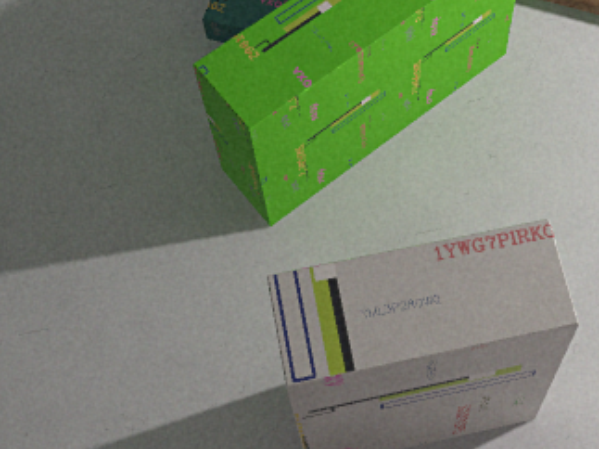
Depth estimate for the spot at pixel [290, 158], please. In centimetres, please. The spot at pixel [290, 158] sits 81.2cm from the camera.
Of the spot at pixel [381, 140] and the box at [362, 51], which has the smaller depth? Comparing the spot at pixel [381, 140] with the box at [362, 51], the nearer to the camera is the box at [362, 51].
Any idea how far the box at [362, 51] is from the spot at pixel [267, 169]? In centimetres, please. The box at [362, 51] and the spot at pixel [267, 169] sit about 10.2cm from each other.
Which one's further back, the spot at pixel [548, 360] or the spot at pixel [368, 76]? Of the two, the spot at pixel [548, 360] and the spot at pixel [368, 76], the farther is the spot at pixel [368, 76].
How far away from the viewer does the spot at pixel [203, 41] sit? In centimetres, please. The camera is separated from the spot at pixel [203, 41] by 94.2cm.
How far does the camera sit from the spot at pixel [267, 169]? In centimetres, please. From the lens, the spot at pixel [267, 169] is about 80.2cm away.
How far is the spot at pixel [264, 218] from where the picture was taken? In centimetres, please. The picture puts the spot at pixel [264, 218] at a depth of 88.2cm.
